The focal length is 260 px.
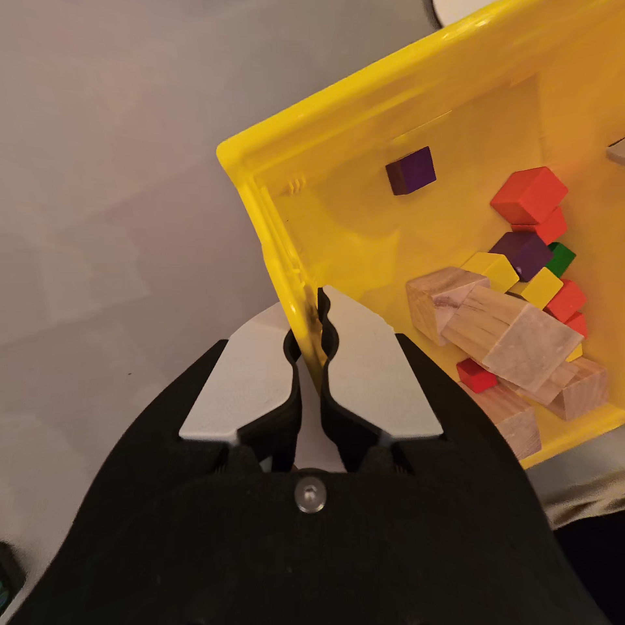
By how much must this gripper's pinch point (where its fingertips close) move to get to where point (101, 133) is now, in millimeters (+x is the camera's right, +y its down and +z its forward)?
(-134, -103, 23)

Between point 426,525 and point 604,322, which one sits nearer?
point 426,525

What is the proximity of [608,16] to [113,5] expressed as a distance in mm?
256

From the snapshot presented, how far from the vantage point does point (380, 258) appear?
191 millimetres

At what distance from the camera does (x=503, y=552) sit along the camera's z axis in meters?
0.042

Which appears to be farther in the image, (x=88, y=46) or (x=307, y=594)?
(x=88, y=46)

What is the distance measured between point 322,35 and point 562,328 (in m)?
0.221

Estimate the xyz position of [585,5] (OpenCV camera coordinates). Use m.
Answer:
(0.108, -0.122, 0.104)

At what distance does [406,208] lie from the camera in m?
0.182

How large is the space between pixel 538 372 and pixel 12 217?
13.81 inches

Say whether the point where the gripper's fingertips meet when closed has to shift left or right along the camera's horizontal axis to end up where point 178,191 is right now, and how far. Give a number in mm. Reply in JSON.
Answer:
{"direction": "left", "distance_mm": 93}

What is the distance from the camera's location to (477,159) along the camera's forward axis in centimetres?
17.6

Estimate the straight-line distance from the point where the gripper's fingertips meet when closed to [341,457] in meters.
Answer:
0.206

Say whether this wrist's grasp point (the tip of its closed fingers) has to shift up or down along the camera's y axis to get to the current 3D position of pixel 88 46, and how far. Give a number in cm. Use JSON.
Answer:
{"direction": "up", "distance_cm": 14.4}

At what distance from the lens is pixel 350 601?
3.8 cm

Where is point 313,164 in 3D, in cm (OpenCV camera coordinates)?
(0.1, -7.8, 13.8)

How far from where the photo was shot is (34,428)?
0.773 ft

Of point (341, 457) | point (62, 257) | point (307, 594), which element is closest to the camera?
point (307, 594)

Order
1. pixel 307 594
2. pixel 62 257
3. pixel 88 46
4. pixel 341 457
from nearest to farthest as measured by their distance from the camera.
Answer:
pixel 307 594 → pixel 88 46 → pixel 62 257 → pixel 341 457

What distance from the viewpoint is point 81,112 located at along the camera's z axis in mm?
162

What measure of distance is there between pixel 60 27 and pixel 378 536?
27.2 centimetres

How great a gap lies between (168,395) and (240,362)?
2.1cm

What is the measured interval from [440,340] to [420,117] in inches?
5.29

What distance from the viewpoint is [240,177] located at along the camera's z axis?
9.0 centimetres

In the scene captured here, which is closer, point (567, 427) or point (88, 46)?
point (88, 46)

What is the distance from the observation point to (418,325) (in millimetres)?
199

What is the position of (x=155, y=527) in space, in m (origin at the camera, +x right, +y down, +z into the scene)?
(-0.027, 0.037, 0.045)
